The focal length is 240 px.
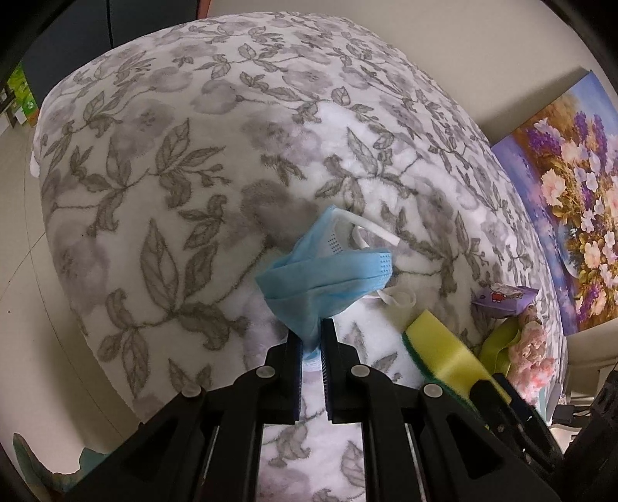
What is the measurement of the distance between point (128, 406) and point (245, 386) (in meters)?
0.11

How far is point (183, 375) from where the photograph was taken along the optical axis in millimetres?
119

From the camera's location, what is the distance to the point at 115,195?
12.6 cm

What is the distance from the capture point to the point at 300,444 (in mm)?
128

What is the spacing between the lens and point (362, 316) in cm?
16.4

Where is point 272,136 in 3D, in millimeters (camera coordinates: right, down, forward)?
(-29, -107, 176)

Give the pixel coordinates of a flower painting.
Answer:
[571, 208]

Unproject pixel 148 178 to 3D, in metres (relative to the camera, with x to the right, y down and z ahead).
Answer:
(-0.117, -0.064, 0.137)

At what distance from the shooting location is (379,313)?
169mm

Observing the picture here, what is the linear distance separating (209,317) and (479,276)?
27.3cm

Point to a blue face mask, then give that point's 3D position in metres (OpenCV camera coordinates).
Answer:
(328, 276), at (0.009, 0.005, 0.106)

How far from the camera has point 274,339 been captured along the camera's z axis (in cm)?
14.2

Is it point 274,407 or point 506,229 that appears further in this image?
point 506,229

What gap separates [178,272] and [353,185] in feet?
0.49

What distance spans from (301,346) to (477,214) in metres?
0.28

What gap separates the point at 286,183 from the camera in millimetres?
170

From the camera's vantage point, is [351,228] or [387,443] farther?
[351,228]

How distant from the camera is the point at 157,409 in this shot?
0.11 meters

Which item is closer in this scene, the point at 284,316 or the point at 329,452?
the point at 284,316
